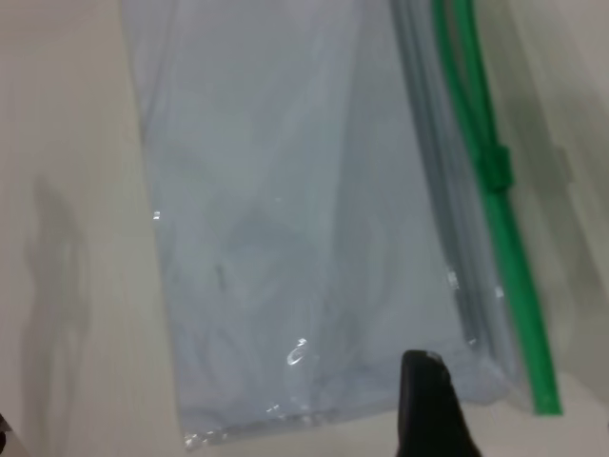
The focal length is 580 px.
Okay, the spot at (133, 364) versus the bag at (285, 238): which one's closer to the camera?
bag at (285, 238)
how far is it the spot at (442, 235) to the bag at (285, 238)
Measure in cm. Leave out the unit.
8.3
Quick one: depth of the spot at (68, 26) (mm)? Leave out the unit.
446
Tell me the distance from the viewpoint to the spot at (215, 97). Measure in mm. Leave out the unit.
299
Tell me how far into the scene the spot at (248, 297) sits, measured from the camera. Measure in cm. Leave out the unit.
28.3
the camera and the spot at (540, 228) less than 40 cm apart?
Yes.
